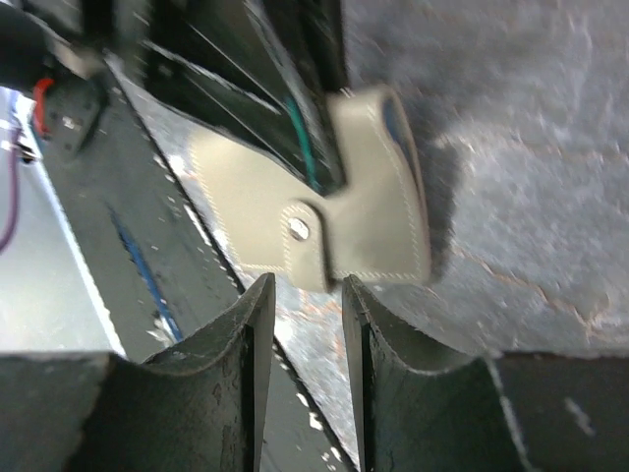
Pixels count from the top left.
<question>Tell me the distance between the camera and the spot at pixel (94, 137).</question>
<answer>11.7 inches</answer>
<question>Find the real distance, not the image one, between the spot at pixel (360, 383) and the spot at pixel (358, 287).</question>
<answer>1.4 inches</answer>
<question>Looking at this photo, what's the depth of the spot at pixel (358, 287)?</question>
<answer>5.0 inches</answer>
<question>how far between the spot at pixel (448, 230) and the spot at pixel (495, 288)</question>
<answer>1.1 inches</answer>
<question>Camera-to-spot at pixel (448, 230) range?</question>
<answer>6.1 inches</answer>
